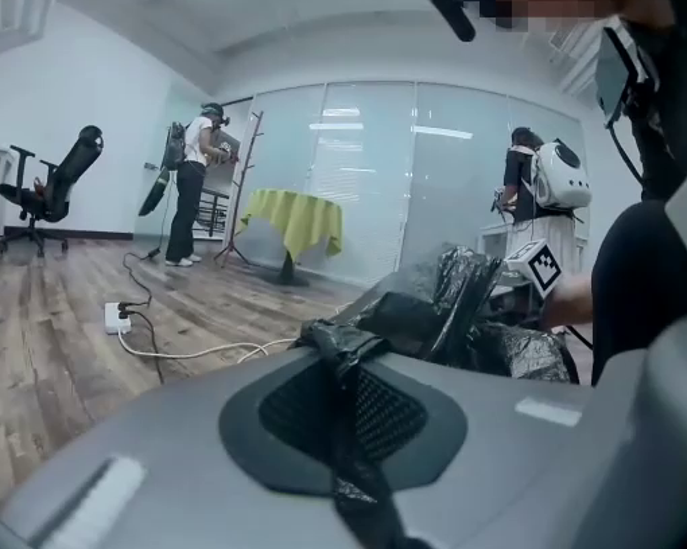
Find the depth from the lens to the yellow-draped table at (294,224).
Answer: Maybe 136 centimetres.
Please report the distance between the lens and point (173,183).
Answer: I'd estimate 229 centimetres.
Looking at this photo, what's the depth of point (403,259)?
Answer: Around 204 centimetres.
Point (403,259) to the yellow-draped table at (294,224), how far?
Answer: About 119 centimetres, straight-line.
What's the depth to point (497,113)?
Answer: The camera is 153 centimetres from point (497,113).
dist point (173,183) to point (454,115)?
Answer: I get 391 centimetres.
